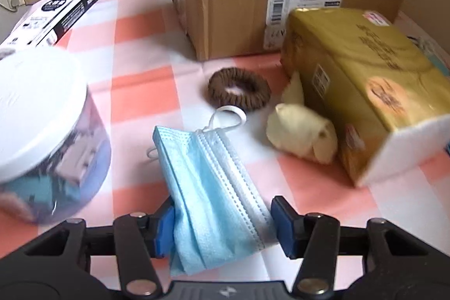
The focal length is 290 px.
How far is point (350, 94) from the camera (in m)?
0.16
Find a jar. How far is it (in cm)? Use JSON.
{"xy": [27, 137], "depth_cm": 11.5}
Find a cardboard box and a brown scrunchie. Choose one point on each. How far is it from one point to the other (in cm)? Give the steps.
Cardboard box: pixel (225, 24), depth ~ 22.3 cm
Brown scrunchie: pixel (255, 96), depth ~ 21.1 cm
Gap in the image plane ~ 6.5 cm
Depth gap = 22.3 - 21.1 = 1.2 cm
Straight-line distance = sqrt(gap in the image plane**2 + depth gap**2) = sqrt(6.5**2 + 1.2**2) = 6.6 cm
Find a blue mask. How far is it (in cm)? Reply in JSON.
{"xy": [223, 223], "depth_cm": 12.8}
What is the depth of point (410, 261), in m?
0.06
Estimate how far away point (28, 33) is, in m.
0.26
